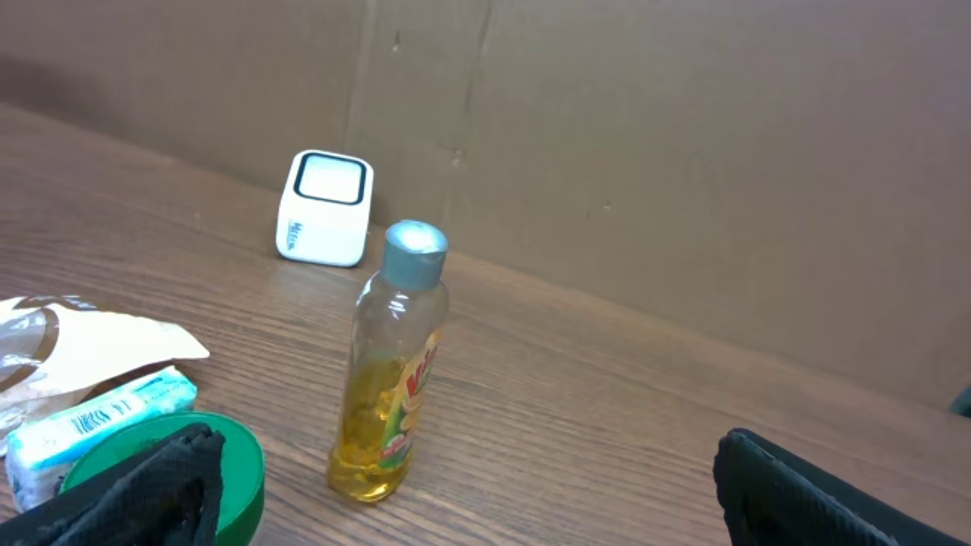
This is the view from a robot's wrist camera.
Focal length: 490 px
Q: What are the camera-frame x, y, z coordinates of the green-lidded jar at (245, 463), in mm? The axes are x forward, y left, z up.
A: (194, 94, -77)
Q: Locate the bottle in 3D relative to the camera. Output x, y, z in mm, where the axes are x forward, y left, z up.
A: (239, 38, -15)
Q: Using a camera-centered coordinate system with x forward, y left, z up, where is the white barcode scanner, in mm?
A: (512, 162, 71)
